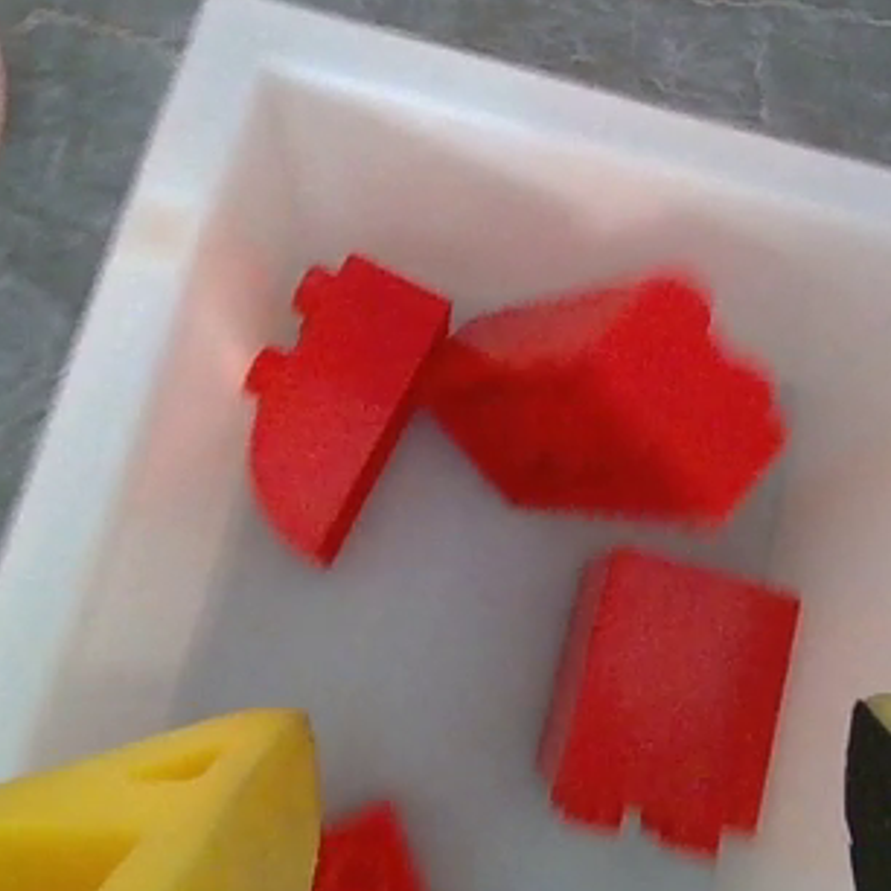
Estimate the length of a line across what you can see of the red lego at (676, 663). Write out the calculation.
Physical size ≈ 3.9 cm
Opposite edges: (640, 818), (700, 566)
Apparent size = √((700 − 640)² + (818 − 566)²) = 259 px
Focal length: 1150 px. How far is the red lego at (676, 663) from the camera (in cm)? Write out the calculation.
Distance from the camera = focal length × physical size ÷ apparent size = 1150 × 3.9 ÷ 259 = 17.3 cm
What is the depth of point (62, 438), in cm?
13.4
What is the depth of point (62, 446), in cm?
13.4
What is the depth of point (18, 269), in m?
0.216
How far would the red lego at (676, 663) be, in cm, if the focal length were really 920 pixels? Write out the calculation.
Distance from the camera = focal length × physical size ÷ apparent size = 920 × 3.9 ÷ 259 = 13.9 cm
